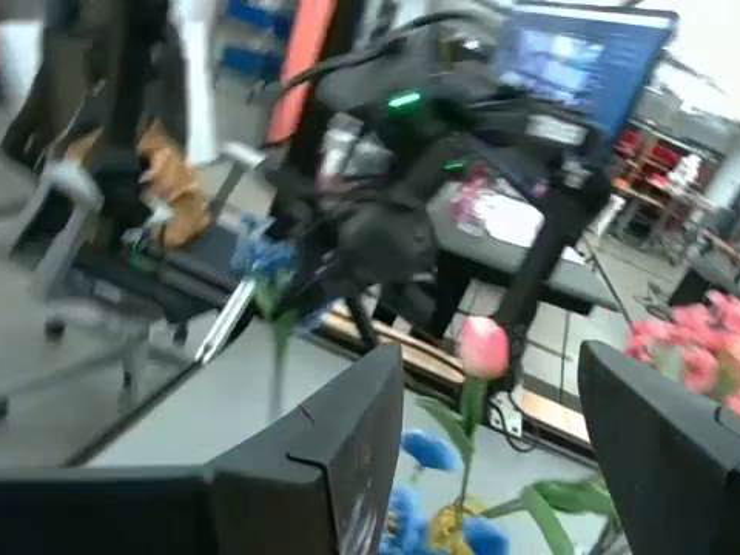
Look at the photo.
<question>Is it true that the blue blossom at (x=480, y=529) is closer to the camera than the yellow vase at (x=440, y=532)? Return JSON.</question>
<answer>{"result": "yes"}</answer>
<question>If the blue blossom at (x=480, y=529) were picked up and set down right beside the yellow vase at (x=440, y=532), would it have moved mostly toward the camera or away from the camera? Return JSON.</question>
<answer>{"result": "away from the camera"}</answer>
